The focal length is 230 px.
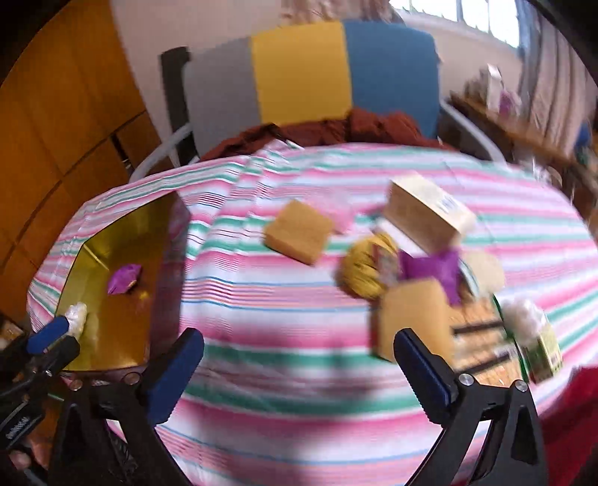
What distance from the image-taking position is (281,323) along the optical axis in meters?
0.21

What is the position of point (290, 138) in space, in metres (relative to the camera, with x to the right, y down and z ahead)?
(-0.021, -0.369, 0.619)

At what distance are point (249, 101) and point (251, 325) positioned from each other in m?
0.93

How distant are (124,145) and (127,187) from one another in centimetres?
73.2

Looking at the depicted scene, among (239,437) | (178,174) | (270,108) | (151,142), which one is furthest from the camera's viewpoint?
(151,142)

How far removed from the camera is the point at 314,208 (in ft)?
0.86

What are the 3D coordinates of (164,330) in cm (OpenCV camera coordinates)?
(-13.2, 6.8, 19.3)

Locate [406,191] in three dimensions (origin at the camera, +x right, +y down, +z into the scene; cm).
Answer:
(11.2, -7.3, 21.0)

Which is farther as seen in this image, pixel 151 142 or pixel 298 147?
pixel 151 142

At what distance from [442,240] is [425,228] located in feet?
0.08

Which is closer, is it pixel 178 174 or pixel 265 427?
pixel 265 427

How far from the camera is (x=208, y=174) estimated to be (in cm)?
42.3

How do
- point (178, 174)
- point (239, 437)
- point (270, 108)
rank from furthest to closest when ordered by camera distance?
point (270, 108) → point (178, 174) → point (239, 437)

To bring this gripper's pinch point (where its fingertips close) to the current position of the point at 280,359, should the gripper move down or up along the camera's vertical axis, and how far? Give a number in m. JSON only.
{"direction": "down", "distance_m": 0.050}

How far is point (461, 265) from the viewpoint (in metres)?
0.18

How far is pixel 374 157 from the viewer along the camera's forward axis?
14.60 inches

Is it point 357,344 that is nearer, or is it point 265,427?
point 265,427

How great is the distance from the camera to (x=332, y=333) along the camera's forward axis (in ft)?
0.66

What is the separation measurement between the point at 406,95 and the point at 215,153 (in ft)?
2.42

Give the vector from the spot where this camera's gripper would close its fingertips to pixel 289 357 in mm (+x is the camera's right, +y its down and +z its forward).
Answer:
(-9, 48, 62)

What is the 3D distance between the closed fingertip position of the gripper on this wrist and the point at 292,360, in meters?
0.08

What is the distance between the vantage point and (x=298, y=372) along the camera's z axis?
0.18 m

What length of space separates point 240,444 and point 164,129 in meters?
1.68

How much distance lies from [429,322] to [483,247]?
18.2 cm

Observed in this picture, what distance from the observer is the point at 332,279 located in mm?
237

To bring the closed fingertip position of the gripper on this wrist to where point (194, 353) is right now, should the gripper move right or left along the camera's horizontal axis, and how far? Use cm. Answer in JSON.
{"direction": "left", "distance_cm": 4.8}

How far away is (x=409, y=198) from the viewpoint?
21.1cm
